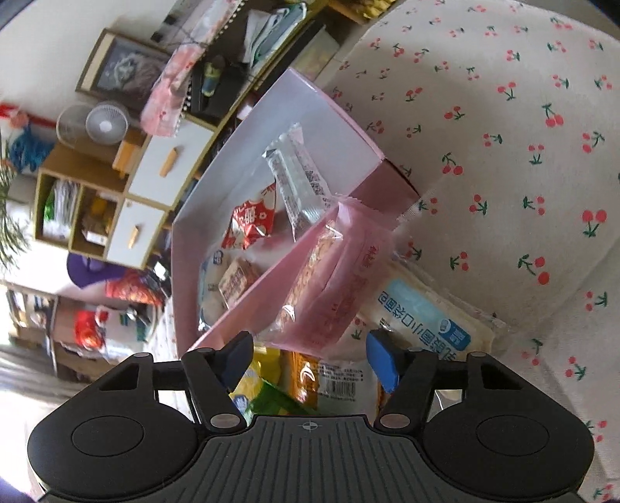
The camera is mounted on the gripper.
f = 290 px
Relative to the photo, should the pink box at (353, 168) be pushed down or up so it arrives at the pink packet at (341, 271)?
(a) up
(b) down
b
Is the pink packet more than 6 cm wide from edge to edge?
(a) No
(b) Yes
a
How does the pink box at (353, 168) compare with the pink packet in distance from the camera? Choose farther or closer.
(a) farther
(b) closer
a
